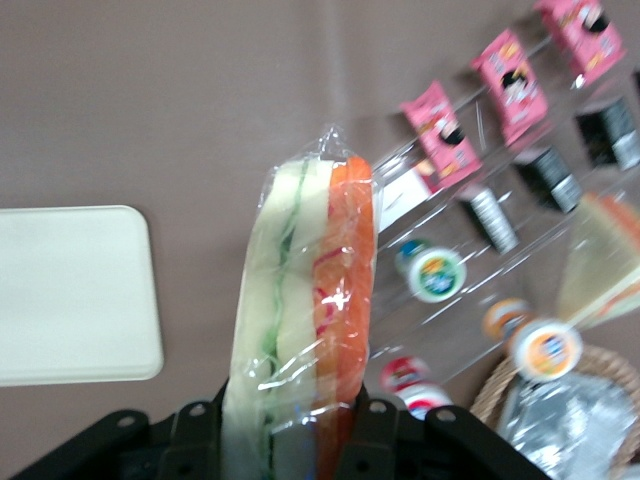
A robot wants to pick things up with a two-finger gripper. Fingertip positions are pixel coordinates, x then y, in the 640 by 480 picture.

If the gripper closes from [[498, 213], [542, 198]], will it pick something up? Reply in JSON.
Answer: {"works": false, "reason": "finger_hits_object"}

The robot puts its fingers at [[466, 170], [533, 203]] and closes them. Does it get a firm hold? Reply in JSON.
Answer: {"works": false, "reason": "slips"}

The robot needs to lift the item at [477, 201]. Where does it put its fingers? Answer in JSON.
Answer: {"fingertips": [[450, 200], [517, 233]]}

